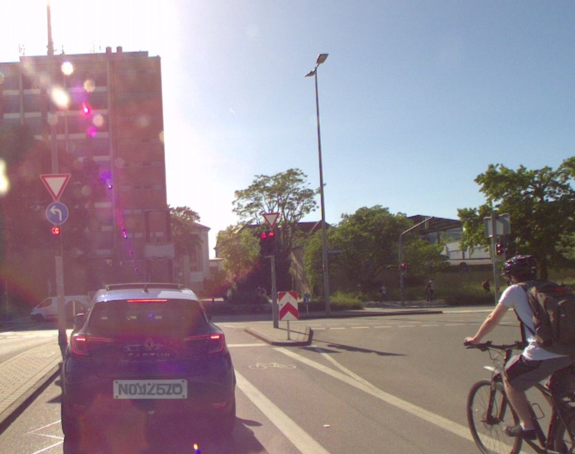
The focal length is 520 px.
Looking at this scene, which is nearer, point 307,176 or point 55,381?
point 55,381

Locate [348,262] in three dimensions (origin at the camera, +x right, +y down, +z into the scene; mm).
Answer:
(4581, 2988, 45722)

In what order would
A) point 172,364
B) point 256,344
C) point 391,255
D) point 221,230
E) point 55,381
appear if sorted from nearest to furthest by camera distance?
point 172,364
point 55,381
point 256,344
point 391,255
point 221,230

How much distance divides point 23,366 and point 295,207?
60.9 m

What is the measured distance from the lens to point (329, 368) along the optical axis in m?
9.80

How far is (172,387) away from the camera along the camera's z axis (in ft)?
15.5

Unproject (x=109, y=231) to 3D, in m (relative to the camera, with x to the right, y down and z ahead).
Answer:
(-26.99, 0.31, 75.89)

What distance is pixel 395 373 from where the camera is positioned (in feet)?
30.8

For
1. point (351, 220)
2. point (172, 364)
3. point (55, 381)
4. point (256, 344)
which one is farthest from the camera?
point (351, 220)

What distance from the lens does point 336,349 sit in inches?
496

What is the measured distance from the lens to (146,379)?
4680 millimetres

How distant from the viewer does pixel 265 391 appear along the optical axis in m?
7.48

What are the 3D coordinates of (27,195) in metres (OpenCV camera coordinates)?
(-30.71, -4.22, 57.05)

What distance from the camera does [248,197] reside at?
7708 centimetres

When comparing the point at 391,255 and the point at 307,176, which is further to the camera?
the point at 307,176

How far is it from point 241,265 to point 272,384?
72.8 meters

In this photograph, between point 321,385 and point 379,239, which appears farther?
point 379,239

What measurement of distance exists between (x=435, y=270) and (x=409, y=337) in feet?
125

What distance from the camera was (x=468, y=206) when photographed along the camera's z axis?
5590cm

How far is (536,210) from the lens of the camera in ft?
170

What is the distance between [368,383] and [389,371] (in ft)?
4.38

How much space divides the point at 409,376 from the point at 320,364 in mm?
1716

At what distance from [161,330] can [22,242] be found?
47466 millimetres
